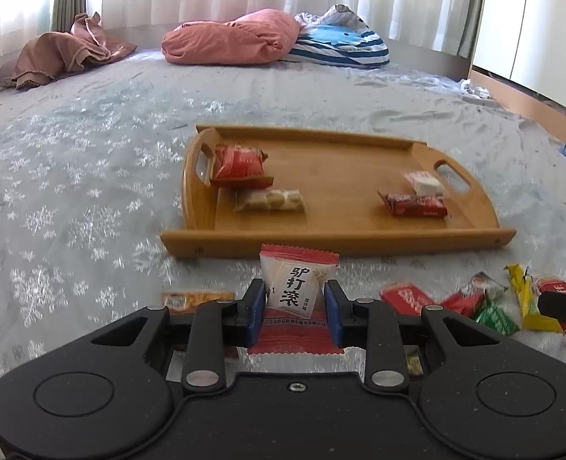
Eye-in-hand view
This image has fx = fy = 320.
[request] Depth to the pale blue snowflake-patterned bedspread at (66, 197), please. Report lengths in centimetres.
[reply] The camera is 30.0cm from the pale blue snowflake-patterned bedspread at (66, 197).
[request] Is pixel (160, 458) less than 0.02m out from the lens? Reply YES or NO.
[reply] NO
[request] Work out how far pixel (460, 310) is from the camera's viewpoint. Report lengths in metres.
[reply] It's about 0.217m away.
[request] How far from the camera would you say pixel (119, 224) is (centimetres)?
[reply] Somewhere near 27.8cm.
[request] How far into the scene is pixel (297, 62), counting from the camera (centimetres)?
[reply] About 115.7cm from the camera.
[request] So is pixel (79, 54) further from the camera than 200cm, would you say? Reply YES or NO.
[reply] NO
